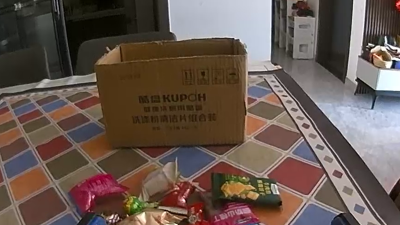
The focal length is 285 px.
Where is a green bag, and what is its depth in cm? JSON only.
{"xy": [244, 190], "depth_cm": 33.3}
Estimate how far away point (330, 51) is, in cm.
334.2
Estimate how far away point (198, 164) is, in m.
0.42
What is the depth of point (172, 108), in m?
0.43
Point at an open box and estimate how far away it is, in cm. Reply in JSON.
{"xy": [172, 100], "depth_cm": 41.9}
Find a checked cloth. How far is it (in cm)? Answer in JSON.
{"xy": [30, 174], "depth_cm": 40.0}
